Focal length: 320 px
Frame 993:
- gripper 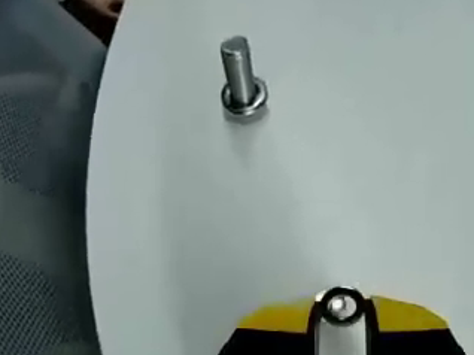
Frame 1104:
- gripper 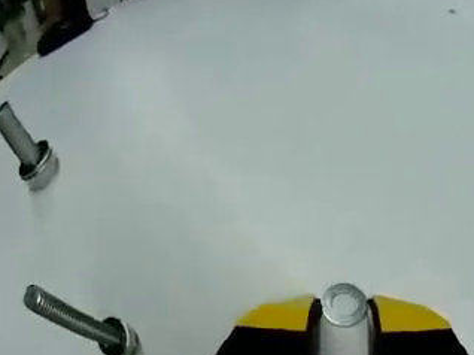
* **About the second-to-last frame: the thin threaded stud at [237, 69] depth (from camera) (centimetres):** 21
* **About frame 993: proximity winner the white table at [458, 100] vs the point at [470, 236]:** point at [470, 236]
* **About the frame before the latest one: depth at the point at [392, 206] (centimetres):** 20
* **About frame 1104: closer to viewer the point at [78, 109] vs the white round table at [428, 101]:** white round table at [428, 101]
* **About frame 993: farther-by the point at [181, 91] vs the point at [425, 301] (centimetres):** 11
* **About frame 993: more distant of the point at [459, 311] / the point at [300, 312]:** point at [459, 311]
